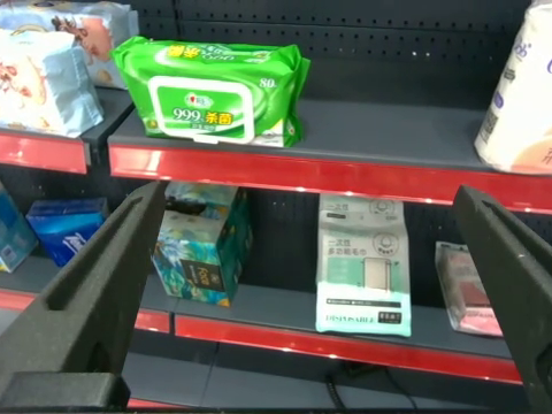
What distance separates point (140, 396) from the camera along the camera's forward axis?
918 millimetres

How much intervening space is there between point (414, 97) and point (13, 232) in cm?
79.0

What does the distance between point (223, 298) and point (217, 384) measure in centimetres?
36.1

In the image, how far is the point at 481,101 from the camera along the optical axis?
1.740 ft

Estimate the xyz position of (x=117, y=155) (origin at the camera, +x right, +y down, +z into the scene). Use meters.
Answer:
(-0.189, -0.062, 0.462)

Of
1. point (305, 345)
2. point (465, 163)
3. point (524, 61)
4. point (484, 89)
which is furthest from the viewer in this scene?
point (305, 345)

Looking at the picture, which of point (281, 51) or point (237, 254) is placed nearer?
point (281, 51)

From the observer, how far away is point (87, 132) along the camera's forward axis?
46.8 centimetres

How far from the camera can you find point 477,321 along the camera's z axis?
0.674 meters

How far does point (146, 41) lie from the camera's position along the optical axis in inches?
16.43

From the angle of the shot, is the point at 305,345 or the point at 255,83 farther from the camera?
the point at 305,345

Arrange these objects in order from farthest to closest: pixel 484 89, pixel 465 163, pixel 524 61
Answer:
1. pixel 484 89
2. pixel 465 163
3. pixel 524 61

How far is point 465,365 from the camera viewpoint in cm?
66.7

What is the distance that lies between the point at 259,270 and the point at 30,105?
1.612 ft

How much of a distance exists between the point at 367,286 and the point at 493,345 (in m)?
0.250

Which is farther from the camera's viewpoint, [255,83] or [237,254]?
[237,254]

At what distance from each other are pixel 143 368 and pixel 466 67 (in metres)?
0.974

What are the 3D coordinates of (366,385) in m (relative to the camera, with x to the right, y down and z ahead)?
(0.226, 0.443, 0.929)

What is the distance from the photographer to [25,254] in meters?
0.803

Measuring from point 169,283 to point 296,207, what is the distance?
0.991ft

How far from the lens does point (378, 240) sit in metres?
0.706

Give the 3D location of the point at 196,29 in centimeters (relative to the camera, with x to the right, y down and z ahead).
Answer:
(-13.4, -30.1, 64.9)

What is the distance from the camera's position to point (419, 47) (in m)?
0.609
